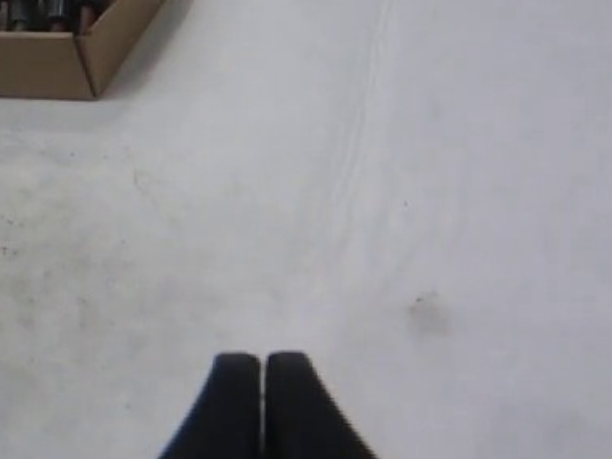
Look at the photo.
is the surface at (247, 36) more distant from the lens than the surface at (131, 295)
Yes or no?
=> yes
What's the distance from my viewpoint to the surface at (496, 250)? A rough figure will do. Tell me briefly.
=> Maybe 32 centimetres.
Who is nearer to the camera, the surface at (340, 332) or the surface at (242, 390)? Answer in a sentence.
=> The surface at (242, 390) is nearer the lens.
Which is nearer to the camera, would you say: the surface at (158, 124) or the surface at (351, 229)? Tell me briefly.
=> The surface at (351, 229).
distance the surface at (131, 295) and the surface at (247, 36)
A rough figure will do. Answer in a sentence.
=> I get 20 centimetres.
